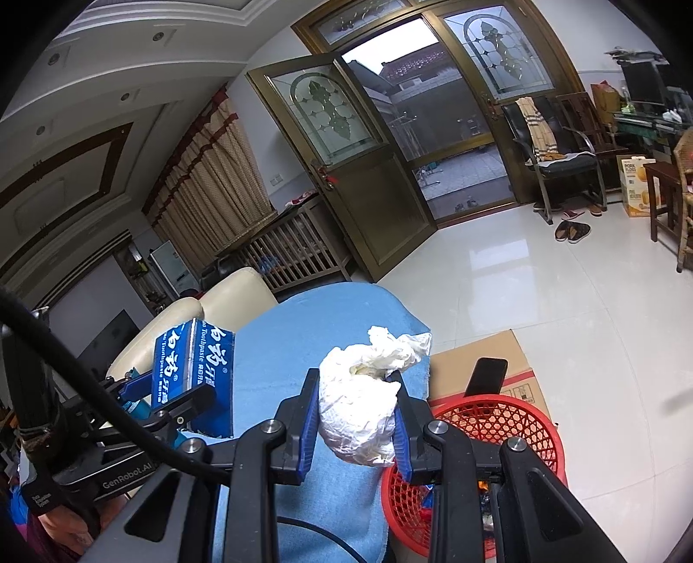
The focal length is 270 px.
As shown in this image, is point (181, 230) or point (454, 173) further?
point (181, 230)

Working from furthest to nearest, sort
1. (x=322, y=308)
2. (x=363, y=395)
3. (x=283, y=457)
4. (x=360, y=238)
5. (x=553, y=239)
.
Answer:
(x=360, y=238) > (x=553, y=239) > (x=322, y=308) > (x=363, y=395) > (x=283, y=457)

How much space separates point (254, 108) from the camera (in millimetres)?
2274

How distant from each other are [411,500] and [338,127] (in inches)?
96.96

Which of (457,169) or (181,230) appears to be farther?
(181,230)

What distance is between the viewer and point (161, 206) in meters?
3.511

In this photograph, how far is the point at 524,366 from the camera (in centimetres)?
49.0

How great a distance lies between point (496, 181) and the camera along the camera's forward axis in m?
2.348

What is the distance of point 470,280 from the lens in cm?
165.1

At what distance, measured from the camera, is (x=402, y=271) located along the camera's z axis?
224.8 cm

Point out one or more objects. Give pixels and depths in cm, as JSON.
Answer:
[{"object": "tissue wad", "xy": [359, 407], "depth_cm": 10.4}, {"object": "red basket", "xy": [516, 416], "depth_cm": 31.8}]

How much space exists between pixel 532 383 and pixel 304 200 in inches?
90.56

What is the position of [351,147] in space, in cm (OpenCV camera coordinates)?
(0.8, -136.5, 204.0)

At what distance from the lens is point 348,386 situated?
0.111 m

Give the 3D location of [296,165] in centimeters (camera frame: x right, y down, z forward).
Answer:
(-61.9, -156.2, 266.9)

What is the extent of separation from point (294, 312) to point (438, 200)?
97.81 inches

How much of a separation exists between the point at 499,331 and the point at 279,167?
280.0 centimetres

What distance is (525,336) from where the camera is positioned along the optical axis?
1.062m
